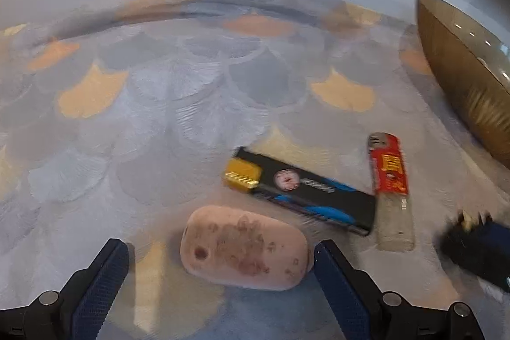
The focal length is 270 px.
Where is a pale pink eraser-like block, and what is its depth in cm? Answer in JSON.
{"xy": [227, 246], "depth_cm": 11.1}
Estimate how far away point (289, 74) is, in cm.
18.3
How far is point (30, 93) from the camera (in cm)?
18.1
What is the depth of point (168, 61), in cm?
17.6
